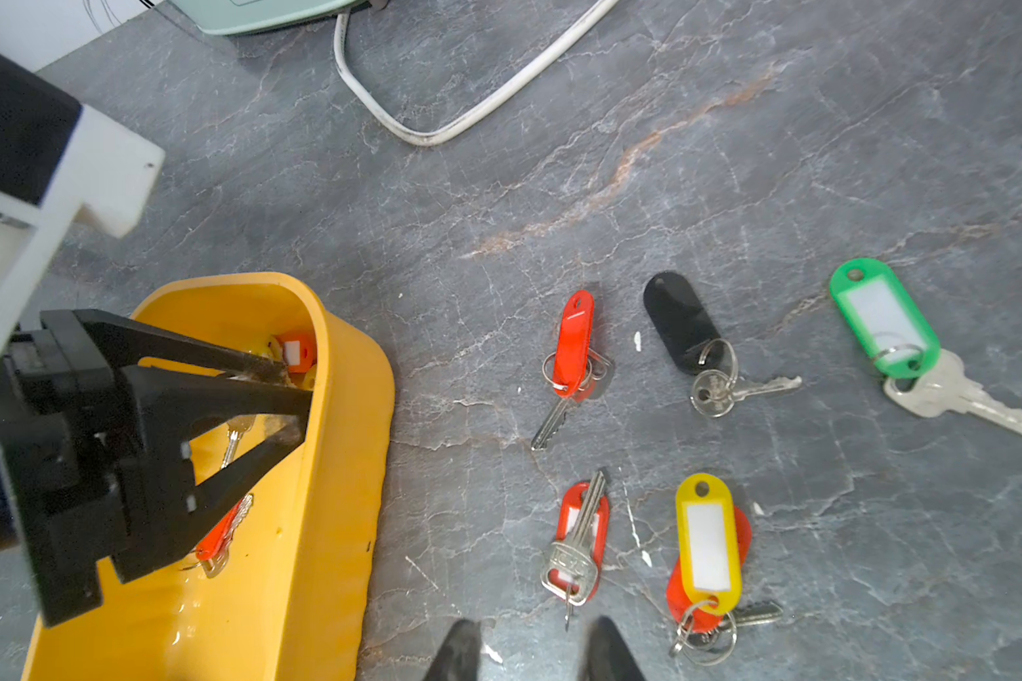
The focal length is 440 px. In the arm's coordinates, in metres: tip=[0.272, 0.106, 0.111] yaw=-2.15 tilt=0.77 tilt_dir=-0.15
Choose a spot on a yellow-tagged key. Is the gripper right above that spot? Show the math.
Yellow-tagged key: at (705, 500)
Spot straight below the gripper: (628, 557)
Gap right in the picture: about 0.032 m
Gap up in the picture: about 0.022 m
Picture right, in the arm's axes = (cos(yaw), sin(yaw)) = (cos(-2.15), sin(-2.15)) = (-0.547, -0.837)
Picture up, in the arm's axes = (-sin(yaw), cos(yaw)) = (0.837, -0.547)
Move = gap right * picture right + gap up * picture up = 0.032 * (-0.547, -0.837) + 0.022 * (0.837, -0.547) = (0.001, -0.039) m
Target = tip + move = (0.272, 0.106) + (0.001, -0.039) = (0.273, 0.067) m
Distance to move = sqrt(0.001^2 + (-0.039)^2) = 0.039 m
Lined up (within 0.02 m)? 0.039 >= 0.02, so no
